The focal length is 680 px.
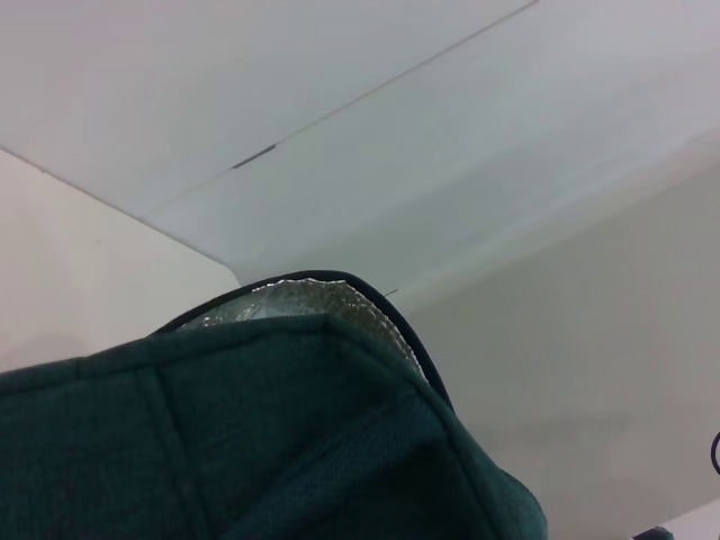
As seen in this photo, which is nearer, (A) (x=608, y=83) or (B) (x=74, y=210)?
(B) (x=74, y=210)

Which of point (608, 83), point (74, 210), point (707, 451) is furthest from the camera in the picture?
point (707, 451)

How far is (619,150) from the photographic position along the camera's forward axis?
3.365 feet

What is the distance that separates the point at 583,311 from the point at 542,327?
91 mm

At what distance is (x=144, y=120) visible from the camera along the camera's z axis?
19.54 inches

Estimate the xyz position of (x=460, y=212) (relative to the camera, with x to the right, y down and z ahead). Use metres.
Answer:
(0.155, -0.089, 0.990)

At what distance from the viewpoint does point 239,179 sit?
0.63 metres

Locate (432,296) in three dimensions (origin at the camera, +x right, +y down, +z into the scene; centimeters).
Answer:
(16.8, 4.9, 144.9)

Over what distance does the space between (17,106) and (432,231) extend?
67.9cm

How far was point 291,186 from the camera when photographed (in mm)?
692

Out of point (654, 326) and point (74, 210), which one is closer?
point (74, 210)

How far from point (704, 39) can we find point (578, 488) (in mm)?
992

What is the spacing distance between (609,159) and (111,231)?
770 mm

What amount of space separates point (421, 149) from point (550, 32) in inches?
6.92

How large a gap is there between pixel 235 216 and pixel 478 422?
963mm

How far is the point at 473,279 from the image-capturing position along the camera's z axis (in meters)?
1.47

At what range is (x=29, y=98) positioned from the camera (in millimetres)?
430

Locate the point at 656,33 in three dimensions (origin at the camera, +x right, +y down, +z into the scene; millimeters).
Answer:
(309, -246, 707)

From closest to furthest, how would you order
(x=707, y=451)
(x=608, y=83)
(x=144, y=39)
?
(x=144, y=39) < (x=608, y=83) < (x=707, y=451)

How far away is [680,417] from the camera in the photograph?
1427 millimetres

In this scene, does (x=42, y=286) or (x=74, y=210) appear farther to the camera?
(x=74, y=210)

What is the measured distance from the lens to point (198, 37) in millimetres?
440

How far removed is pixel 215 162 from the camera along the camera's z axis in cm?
58.9
